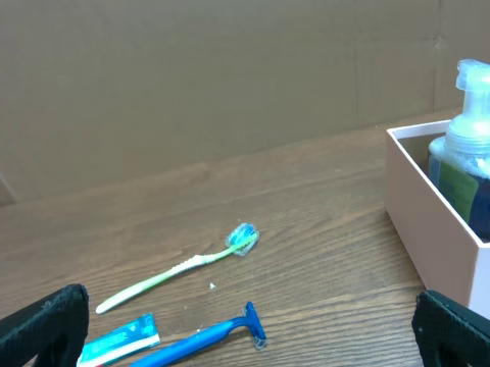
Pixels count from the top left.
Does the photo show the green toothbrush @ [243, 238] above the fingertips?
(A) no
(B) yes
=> B
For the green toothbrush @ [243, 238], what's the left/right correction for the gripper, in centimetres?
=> Left 1.3 cm.
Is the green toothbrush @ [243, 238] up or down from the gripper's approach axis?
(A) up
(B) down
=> B
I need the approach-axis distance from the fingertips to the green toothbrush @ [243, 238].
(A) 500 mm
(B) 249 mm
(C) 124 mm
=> B
